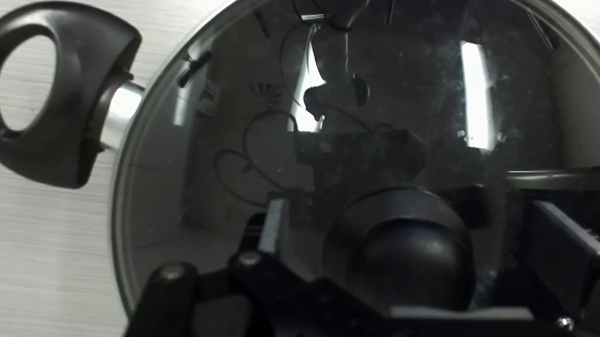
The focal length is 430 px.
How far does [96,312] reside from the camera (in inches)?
12.37

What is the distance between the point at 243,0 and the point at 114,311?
24.2 cm

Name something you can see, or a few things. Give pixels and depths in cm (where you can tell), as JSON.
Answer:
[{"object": "pot handle", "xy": [69, 97], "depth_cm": 18.7}, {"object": "lid", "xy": [382, 80]}]

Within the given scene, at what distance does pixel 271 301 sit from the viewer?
3.88 inches

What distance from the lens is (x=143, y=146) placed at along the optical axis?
0.20m

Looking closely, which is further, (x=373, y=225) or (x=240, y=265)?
(x=373, y=225)

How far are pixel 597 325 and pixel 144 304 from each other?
0.317ft

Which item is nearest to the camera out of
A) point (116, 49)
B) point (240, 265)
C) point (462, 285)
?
point (240, 265)

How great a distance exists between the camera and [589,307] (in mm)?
88

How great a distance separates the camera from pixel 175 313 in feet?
0.31

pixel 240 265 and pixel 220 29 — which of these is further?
pixel 220 29

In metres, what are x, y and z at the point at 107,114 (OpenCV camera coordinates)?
(-0.085, -0.024, 0.194)

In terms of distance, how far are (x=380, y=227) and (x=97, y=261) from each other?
9.54 inches

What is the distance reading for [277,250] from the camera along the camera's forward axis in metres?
0.12

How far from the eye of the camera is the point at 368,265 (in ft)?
0.45

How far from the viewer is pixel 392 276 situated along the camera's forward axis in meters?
0.14

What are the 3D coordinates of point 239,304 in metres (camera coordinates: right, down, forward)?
(-0.016, 0.036, 0.112)

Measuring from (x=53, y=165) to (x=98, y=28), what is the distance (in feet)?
0.21
